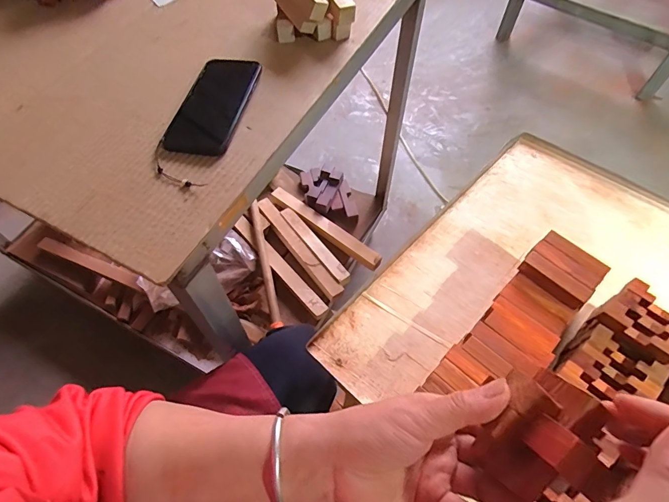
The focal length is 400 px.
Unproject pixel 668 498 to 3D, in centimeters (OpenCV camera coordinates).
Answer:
(15.9, 11.9, 20.8)

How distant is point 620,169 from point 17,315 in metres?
1.976

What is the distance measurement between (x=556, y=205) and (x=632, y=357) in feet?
0.884

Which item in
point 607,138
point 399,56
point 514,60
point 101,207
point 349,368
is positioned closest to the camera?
point 101,207

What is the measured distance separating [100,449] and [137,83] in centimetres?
43.9

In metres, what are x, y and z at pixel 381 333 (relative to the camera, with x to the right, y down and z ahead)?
(0.062, 0.114, 0.557)

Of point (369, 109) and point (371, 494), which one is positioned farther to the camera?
point (369, 109)

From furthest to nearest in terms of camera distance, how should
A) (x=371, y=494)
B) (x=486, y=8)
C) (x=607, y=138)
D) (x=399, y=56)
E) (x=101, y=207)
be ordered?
1. (x=486, y=8)
2. (x=607, y=138)
3. (x=399, y=56)
4. (x=101, y=207)
5. (x=371, y=494)

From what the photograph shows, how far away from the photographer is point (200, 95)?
47.1 centimetres

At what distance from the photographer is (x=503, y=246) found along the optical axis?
638 mm

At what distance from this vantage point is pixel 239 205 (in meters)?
0.413

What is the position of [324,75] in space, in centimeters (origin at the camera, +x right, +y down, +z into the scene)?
(-1.5, -22.4, 50.9)

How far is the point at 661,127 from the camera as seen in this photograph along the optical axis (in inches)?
61.42

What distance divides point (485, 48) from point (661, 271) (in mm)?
1556

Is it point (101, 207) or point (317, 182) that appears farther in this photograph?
point (317, 182)

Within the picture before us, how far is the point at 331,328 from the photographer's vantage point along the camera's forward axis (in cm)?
55.5

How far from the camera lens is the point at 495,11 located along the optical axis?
6.563 feet

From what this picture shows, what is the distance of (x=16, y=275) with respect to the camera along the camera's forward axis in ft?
4.084

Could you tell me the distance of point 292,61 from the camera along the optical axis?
529mm

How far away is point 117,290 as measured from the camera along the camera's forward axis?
1022 millimetres

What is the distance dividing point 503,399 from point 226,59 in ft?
1.632

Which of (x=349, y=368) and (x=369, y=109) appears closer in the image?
(x=349, y=368)

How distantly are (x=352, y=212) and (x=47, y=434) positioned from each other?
0.971 m
